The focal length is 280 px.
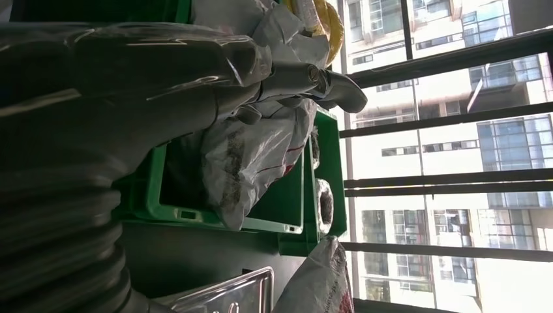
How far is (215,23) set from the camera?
0.374 meters

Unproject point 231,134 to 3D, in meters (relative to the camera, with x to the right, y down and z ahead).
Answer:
(-0.060, -0.032, 0.364)

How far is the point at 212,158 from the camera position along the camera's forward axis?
359mm

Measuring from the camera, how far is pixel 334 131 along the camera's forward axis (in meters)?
0.942

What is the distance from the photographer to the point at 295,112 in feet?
1.305

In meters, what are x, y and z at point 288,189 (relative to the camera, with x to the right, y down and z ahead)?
(0.024, 0.068, 0.636)

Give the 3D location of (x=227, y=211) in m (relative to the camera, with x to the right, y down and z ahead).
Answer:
(-0.064, 0.067, 0.356)

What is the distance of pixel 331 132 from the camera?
0.943 metres

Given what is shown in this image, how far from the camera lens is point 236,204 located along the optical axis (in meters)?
0.357

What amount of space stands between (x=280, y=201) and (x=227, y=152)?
300mm

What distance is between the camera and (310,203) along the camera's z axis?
70.2cm

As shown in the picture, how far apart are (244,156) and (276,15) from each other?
0.176m

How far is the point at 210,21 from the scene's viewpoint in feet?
1.223

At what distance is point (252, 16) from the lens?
383 mm
